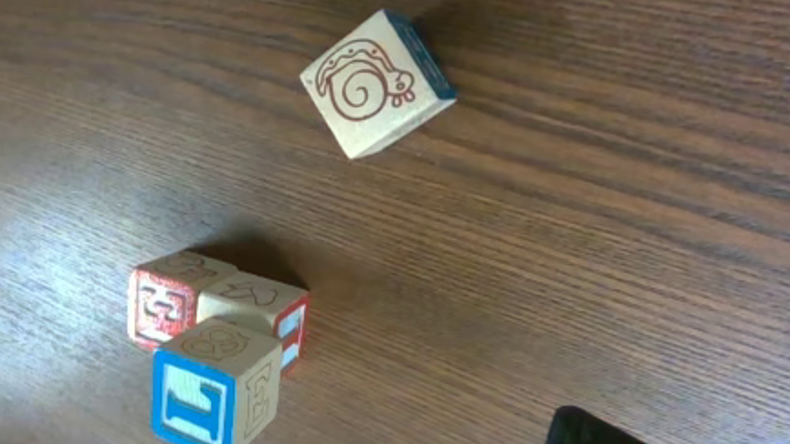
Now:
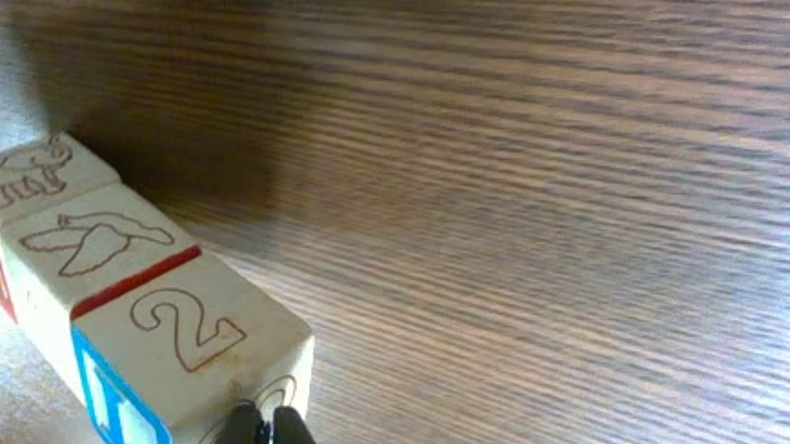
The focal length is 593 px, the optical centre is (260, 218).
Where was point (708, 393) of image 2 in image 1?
[496, 401]
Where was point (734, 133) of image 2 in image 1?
[506, 264]
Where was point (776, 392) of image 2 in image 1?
[524, 400]
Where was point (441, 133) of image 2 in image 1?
[383, 245]
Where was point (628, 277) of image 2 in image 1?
[462, 331]
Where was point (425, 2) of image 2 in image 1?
[385, 181]
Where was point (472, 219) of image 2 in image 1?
[391, 292]
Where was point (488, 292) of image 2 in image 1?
[394, 335]
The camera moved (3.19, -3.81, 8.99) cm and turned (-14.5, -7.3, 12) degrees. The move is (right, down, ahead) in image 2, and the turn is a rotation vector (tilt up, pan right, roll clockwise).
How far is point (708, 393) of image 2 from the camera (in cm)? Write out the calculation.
Match in image 1: (496, 401)
Lens distortion: small
With the camera's turn undone = (496, 401) rotated by (14.5, 7.3, -12) degrees = (597, 191)
Shift in y = 191 - 393 = -202 px
Pixels from centre = 191 - 218 = -27 px
Depth = (focal length * move down - pixels from centre * move ahead) / shift = (593 * (-3.81) - (-27) * 8.99) / (-202) = (-2259.33 - (-242.73)) / (-202) = -2016.6 / (-202) = 10.0 cm
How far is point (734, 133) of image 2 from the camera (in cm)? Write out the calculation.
Match in image 1: (506, 264)
Lens distortion: small
With the camera's turn undone = (506, 264) rotated by (14.5, 7.3, -12) degrees = (596, 46)
Shift in x = 596 - 734 = -138 px
Pixels from centre = 596 - 260 = 336 px
Depth = (focal length * move right - pixels from centre * move ahead) / shift = (593 * 3.19 - 336 * 8.99) / (-138) = (1891.67 - 3020.64) / (-138) = -1128.97 / (-138) = 8.2 cm
